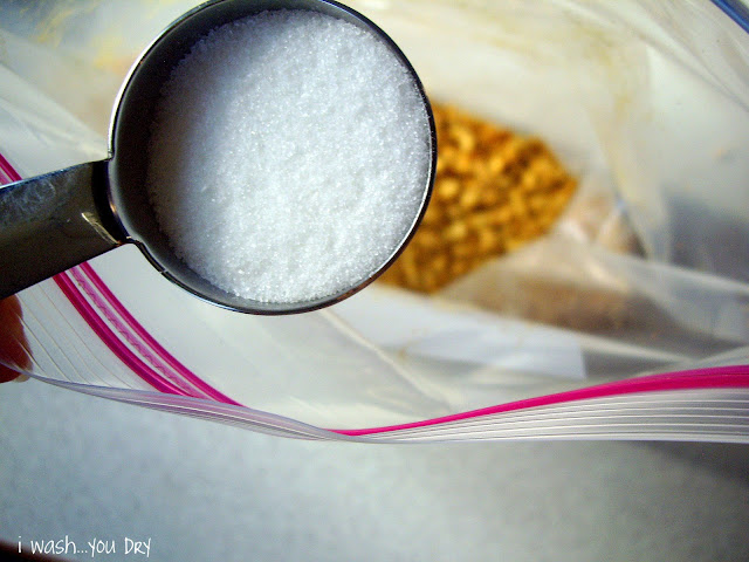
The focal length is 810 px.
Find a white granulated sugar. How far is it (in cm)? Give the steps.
Location: (287, 156)
Edges: (240, 294), (336, 20)
Apparent size = √((336 - 240)² + (294 - 20)²) = 290 px
Physical size ≈ 5.3 cm
Depth = focal length · physical size / apparent size = 810 · 5.3 / 290 = 14.8 cm
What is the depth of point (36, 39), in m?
0.173
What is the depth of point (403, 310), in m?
0.208
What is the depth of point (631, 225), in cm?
22.1
